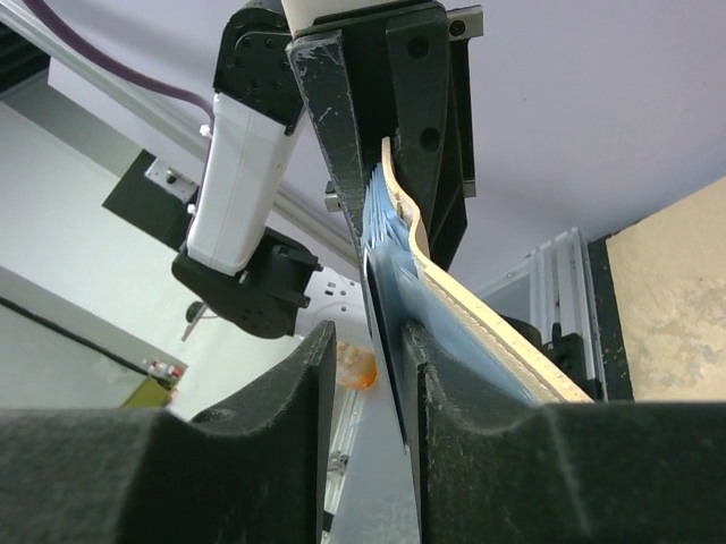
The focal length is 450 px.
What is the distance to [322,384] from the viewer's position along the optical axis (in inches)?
4.15

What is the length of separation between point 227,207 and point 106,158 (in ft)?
9.368

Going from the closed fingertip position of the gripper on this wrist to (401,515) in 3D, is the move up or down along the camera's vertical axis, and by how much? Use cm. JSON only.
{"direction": "down", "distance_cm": 33.9}

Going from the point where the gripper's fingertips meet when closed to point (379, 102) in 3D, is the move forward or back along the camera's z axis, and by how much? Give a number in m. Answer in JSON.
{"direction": "forward", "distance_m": 0.031}

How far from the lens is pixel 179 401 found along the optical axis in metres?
2.419

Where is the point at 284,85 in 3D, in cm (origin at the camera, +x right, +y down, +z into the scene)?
(-5.1, -11.5, 26.4)

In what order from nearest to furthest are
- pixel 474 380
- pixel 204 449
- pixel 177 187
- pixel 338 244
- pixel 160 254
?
pixel 204 449 → pixel 474 380 → pixel 338 244 → pixel 177 187 → pixel 160 254

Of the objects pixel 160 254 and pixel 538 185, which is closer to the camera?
pixel 538 185

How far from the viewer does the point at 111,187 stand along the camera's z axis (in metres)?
2.630

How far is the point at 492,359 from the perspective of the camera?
0.101 metres

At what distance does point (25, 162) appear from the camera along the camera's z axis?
250.2 cm

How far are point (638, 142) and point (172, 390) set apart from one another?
2508mm

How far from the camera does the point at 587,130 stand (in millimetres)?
563

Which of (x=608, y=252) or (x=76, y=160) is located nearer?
(x=608, y=252)

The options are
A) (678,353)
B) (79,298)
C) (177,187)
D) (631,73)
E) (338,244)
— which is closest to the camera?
(678,353)

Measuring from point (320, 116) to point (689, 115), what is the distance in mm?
536

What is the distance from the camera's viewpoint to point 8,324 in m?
2.295

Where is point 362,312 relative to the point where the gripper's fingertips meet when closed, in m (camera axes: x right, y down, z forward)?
(-0.007, 0.018, 0.296)

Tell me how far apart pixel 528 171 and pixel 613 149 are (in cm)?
10.9

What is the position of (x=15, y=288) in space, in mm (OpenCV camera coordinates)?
(-1879, 55, 2324)

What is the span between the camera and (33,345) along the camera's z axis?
231.3cm

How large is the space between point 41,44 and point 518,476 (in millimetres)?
824

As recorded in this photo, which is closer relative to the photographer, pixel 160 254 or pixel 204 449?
pixel 204 449

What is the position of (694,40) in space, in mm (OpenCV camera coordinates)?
(342, -251, 464)

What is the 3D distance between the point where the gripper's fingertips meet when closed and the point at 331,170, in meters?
0.070

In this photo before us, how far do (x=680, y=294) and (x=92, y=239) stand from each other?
278.4cm

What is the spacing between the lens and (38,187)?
247.8 cm
